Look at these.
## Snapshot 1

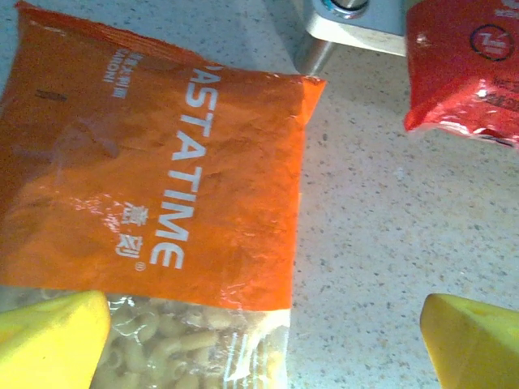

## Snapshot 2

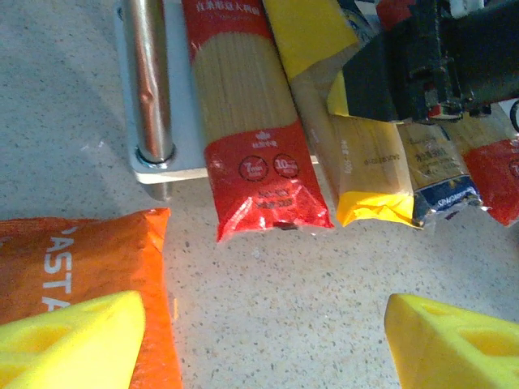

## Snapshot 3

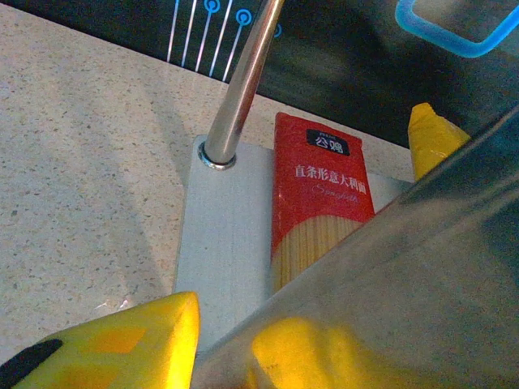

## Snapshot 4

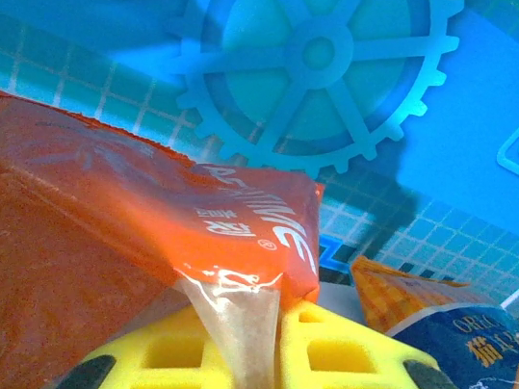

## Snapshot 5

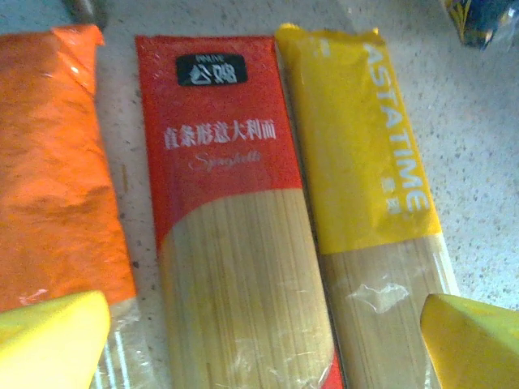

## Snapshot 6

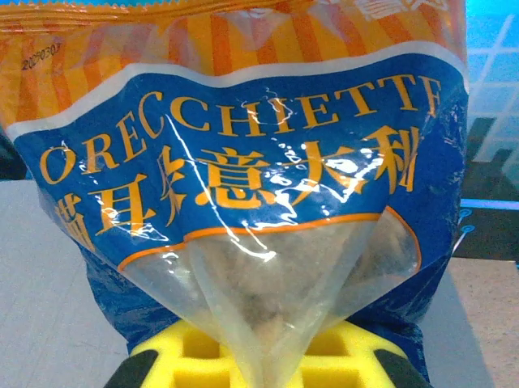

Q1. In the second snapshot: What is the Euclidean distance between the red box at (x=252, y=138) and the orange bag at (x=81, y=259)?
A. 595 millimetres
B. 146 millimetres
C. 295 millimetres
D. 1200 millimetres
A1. B

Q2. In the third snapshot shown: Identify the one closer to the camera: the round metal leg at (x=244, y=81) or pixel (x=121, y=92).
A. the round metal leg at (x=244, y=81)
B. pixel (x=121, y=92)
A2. A

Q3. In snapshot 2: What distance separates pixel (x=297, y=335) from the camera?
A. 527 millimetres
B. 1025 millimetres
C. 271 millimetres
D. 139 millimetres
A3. C

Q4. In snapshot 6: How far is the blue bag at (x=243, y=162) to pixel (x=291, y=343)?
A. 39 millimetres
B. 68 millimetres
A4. A

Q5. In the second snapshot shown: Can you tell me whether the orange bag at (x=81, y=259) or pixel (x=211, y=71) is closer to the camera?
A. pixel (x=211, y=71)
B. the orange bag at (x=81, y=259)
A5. B

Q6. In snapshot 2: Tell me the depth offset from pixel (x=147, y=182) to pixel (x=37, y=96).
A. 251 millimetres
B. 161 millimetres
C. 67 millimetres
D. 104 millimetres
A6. C

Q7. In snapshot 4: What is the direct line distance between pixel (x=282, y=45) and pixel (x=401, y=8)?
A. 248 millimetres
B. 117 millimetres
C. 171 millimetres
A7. B

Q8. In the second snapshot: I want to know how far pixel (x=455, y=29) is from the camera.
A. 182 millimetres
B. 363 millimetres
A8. A

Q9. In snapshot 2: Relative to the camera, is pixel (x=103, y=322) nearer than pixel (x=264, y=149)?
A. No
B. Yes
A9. B

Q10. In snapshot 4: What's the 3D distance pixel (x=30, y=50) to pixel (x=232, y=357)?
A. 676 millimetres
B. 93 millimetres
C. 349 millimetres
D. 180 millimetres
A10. C

